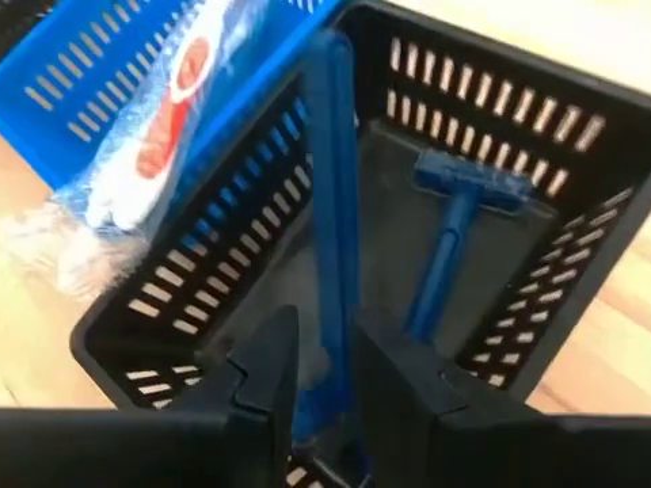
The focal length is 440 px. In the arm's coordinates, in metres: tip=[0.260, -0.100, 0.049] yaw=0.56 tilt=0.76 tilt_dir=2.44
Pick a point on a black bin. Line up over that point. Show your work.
Black bin: at (644, 125)
Spot straight below the gripper: (363, 353)
Error right in the image ≈ 0.085 m
Error up in the image ≈ 0.052 m
Image right, in the arm's axes = (cos(yaw), sin(yaw)) = (cos(0.56), sin(0.56)) = (0.847, 0.531)
Image up, in the arm's axes = (-sin(yaw), cos(yaw)) = (-0.531, 0.847)
Move = error right · image right + error up · image up = 0.085 · (0.847, 0.531) + 0.052 · (-0.531, 0.847) = (0.044, 0.089) m
Target = tip + move = (0.260, -0.100) + (0.044, 0.089) = (0.304, -0.011) m
Distance to move = √(0.044² + 0.089²) = 0.099 m
Lined up already (within 0.02 m)? 0.099 ≥ 0.02, so no
